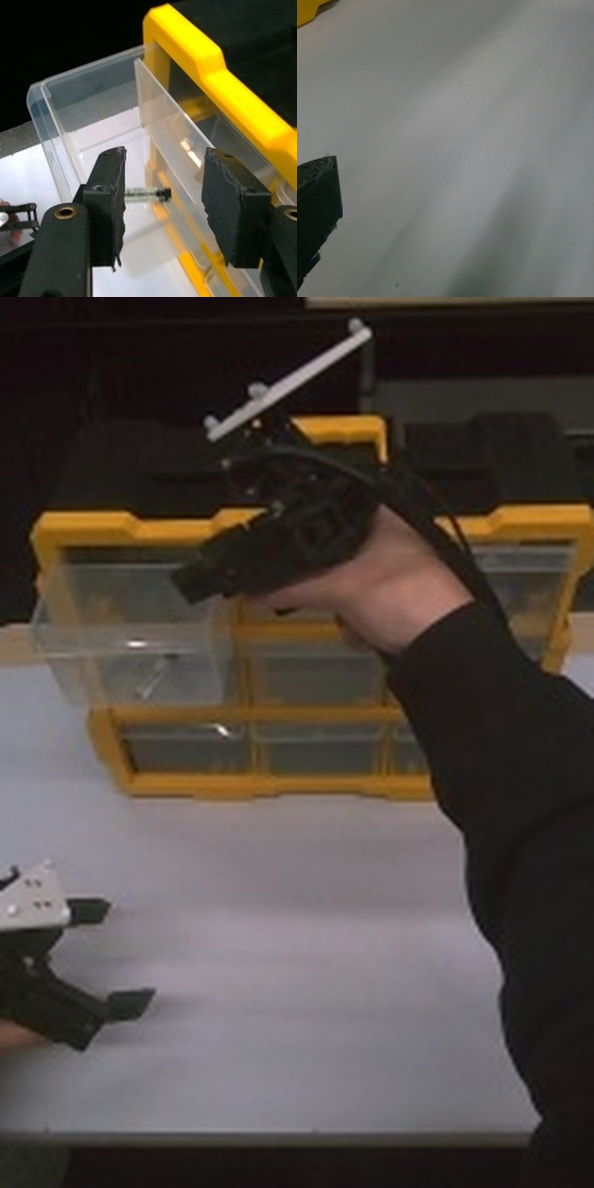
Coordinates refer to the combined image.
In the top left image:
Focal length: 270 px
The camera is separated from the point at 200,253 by 28.2 cm.
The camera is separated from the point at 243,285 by 23.1 cm.
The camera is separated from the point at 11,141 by 117.8 cm.
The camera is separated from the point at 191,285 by 36.6 cm.
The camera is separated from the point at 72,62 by 99.2 cm.
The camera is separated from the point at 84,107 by 20.0 cm.
